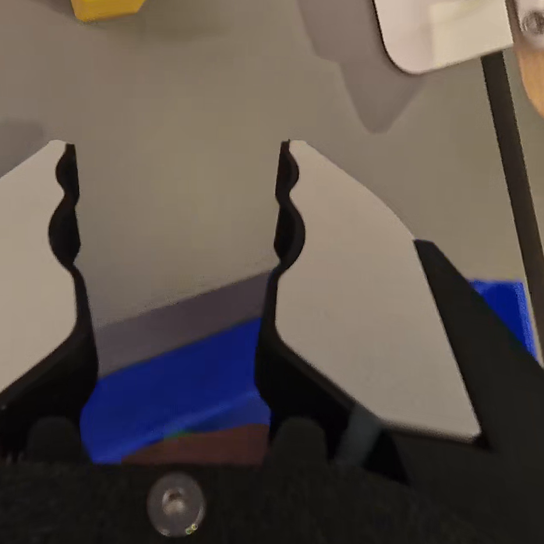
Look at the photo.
Measured from the camera, point (x=467, y=394) is 0.08 m away.
The distance from point (x=467, y=394) to point (x=213, y=325) is 0.28 m.
Point (x=317, y=45) sits 0.33 m from the camera.
The camera is separated from point (x=44, y=7) by 0.24 m.
